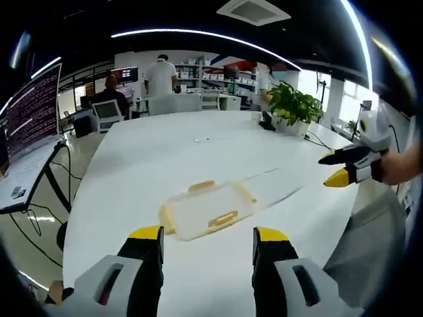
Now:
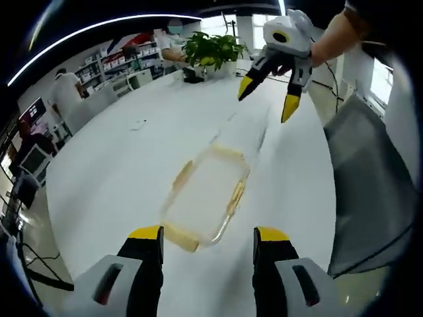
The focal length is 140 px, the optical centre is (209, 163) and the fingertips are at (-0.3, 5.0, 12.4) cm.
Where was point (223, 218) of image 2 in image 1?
[203, 229]
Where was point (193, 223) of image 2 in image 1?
[182, 219]
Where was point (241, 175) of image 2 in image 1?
[242, 213]
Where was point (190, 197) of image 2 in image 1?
[195, 203]
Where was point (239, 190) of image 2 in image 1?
[228, 218]
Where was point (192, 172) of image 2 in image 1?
[211, 190]
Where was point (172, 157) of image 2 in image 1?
[206, 173]
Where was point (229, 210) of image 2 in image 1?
[210, 226]
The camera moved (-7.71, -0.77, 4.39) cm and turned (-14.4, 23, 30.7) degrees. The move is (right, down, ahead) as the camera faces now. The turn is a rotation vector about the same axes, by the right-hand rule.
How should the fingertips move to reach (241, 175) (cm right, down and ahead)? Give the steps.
Same point in image 1: (242, 213)
Lens distortion: too large to triangulate
Depth by eye: about 25.5 cm
Right of the camera: about 6.0 cm
Down from the camera: about 2.2 cm
From the fingertips = (right, down, depth) - fingertips = (6.0, 2.2, 25.5) - (-0.3, 5.0, 12.4) = (6.3, -2.8, 13.1) cm
Between the fingers? no
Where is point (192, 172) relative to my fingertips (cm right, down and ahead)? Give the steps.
Same point in image 1: (211, 190)
Lens distortion: small
With the camera's turn undone = (211, 190) rotated by (14.4, -23, -30.7) degrees = (160, 167)
Parallax in x = 160 - 192 = -32 px
Pixels from centre = 160 - 209 = -49 px
Depth = (focal length * move right - pixels from centre * move ahead) / parallax = (140 * (-7.71) - (-49) * 4.39) / (-32) = (-1079.4 - (-215.11)) / (-32) = -864.29 / (-32) = 27.0 cm
Right of the camera = (x - centre x) * depth / focal length = (192 - 209) * 27.0 / 140 = -3.3 cm
Down from the camera = (y - centre y) * depth / focal length = (172 - 163) * 27.0 / 140 = 1.7 cm
From the fingertips = (right, down, depth) - fingertips = (-3.3, 1.7, 27.0) - (-0.3, 5.0, 12.4) = (-3.0, -3.3, 14.6) cm
Between the fingers? no
